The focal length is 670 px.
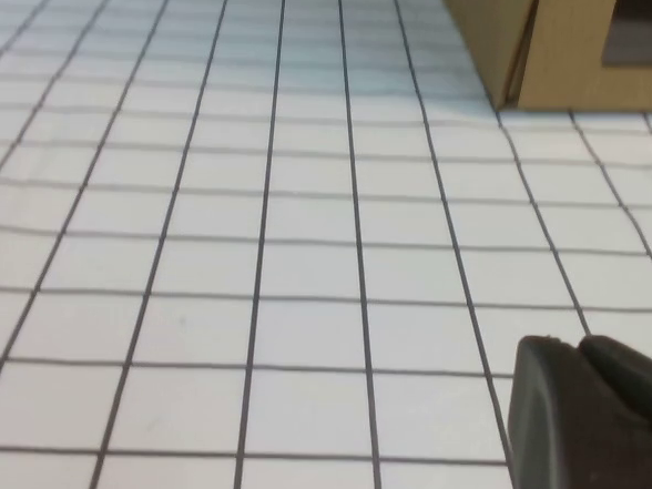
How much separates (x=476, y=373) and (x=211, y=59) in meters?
0.307

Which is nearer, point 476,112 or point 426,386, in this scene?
point 426,386

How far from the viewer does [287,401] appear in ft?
0.838

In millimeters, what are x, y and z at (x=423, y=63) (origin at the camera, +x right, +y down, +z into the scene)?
(69, -129, 484)

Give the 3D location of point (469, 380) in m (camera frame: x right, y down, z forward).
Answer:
(0.057, 0.054, 0.267)

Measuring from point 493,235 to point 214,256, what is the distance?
0.453 feet

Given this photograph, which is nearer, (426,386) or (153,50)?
(426,386)

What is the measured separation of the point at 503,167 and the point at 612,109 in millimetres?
103

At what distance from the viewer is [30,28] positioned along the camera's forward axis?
1.640 feet

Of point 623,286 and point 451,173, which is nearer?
point 623,286

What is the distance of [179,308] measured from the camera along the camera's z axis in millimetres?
290

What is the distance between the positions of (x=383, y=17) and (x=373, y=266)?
301 mm

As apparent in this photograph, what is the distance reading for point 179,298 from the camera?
0.294 meters

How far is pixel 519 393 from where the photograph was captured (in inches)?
4.42

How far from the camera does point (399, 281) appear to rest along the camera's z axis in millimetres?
309

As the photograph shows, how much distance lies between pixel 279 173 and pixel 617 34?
0.217m

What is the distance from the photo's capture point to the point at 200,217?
1.108 ft

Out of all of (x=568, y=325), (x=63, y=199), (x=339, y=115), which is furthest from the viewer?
(x=339, y=115)

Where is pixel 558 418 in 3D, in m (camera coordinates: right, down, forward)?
(0.030, 0.023, 0.089)

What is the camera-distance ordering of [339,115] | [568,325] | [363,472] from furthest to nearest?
1. [339,115]
2. [568,325]
3. [363,472]

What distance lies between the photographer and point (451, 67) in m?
0.481

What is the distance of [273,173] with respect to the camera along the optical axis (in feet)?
1.214

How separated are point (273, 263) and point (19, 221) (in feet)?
0.417
